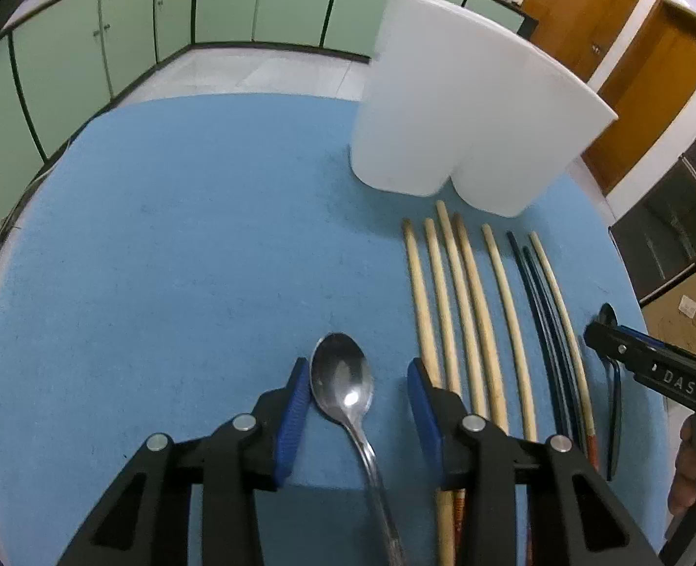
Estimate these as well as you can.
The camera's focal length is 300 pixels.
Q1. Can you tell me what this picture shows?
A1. A gripper is reaching toward a shiny spoon on a blue surface, with a row of chopsticks, another spoon and a white container nearby.

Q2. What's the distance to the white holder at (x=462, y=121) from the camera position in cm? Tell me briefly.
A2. It's about 13.5 centimeters away.

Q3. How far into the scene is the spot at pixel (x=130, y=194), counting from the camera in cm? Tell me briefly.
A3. About 13.2 centimeters from the camera.

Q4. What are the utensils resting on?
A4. A blue tabletop

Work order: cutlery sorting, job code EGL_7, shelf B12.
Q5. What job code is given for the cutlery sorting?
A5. The job code is EGL_7.

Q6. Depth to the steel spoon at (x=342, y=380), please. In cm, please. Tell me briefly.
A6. 10.5 centimeters from the camera.

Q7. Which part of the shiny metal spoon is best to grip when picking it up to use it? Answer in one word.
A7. Handle

